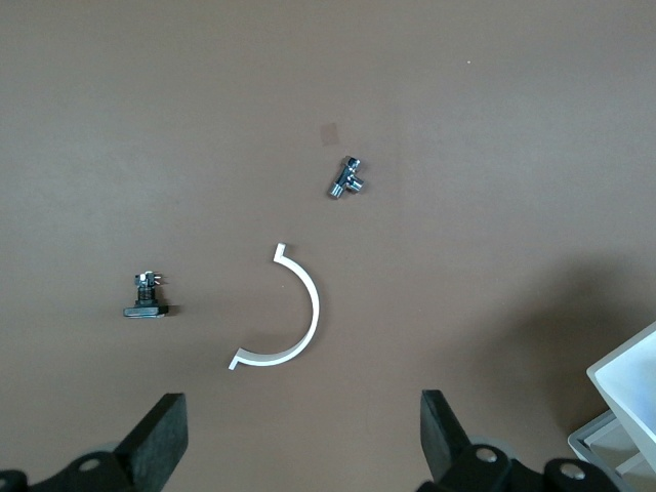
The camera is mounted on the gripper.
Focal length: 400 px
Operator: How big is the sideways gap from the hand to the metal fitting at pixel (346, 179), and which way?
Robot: The off-center distance of the metal fitting at pixel (346, 179) from the gripper centerline is 3.1 cm to the right.
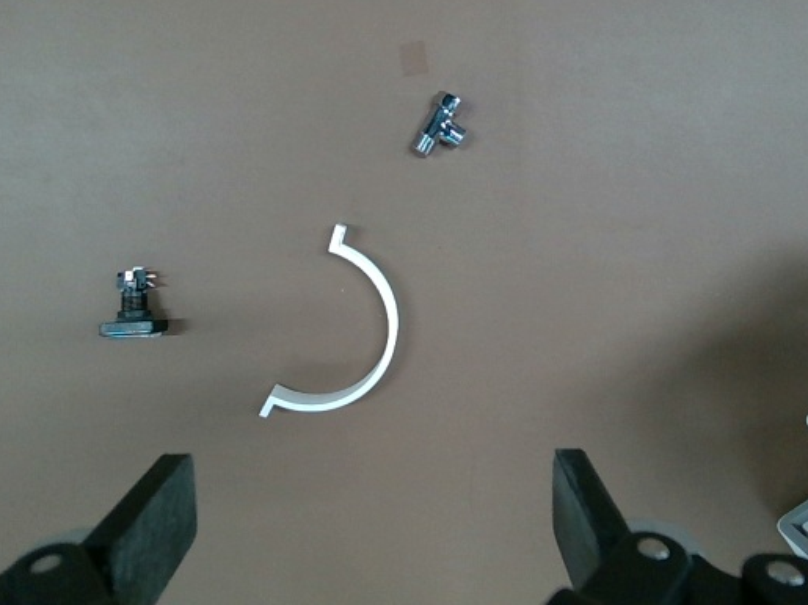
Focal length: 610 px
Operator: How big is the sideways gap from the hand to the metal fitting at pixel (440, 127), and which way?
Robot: The off-center distance of the metal fitting at pixel (440, 127) from the gripper centerline is 3.1 cm to the right.
